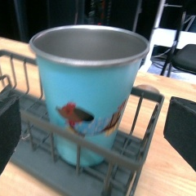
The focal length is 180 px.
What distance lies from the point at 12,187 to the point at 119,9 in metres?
1.846

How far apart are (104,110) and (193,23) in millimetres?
1981

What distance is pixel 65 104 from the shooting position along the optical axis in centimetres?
12.8

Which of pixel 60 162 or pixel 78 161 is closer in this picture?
pixel 78 161

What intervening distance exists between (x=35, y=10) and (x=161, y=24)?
1.204 meters

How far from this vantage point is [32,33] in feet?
4.798

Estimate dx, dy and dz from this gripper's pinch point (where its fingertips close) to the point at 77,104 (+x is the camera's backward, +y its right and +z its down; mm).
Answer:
(-12, -9, -2)

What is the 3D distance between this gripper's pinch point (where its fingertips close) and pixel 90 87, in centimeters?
1.4

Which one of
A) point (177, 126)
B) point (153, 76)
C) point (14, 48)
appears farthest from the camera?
point (14, 48)

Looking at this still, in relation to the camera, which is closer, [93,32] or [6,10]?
[93,32]

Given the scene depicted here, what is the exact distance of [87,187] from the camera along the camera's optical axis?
7.24 inches

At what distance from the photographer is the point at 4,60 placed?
1.459 ft

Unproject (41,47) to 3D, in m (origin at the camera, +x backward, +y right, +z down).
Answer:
(-0.142, -0.046, -0.042)

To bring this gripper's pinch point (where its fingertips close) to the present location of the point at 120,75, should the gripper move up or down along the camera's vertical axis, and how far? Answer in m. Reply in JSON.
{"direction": "up", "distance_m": 0.021}

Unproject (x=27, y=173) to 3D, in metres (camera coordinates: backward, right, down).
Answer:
(-0.204, -0.085, 0.091)

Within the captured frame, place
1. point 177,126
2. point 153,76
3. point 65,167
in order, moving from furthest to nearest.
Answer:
point 153,76 > point 65,167 > point 177,126

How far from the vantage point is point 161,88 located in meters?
0.393

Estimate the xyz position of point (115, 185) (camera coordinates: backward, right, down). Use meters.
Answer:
(-0.183, 0.017, 0.089)

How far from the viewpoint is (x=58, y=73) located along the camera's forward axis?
0.112 m

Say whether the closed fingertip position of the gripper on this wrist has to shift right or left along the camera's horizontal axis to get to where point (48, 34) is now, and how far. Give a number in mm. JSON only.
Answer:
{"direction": "left", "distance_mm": 36}

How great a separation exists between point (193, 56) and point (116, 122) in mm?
1010

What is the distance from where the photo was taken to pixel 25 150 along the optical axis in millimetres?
213

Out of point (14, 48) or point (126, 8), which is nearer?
point (14, 48)

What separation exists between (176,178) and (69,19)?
1.400 metres

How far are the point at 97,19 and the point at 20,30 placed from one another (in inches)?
36.39

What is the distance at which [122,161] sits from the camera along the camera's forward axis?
0.130 meters

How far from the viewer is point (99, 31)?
16.3 centimetres
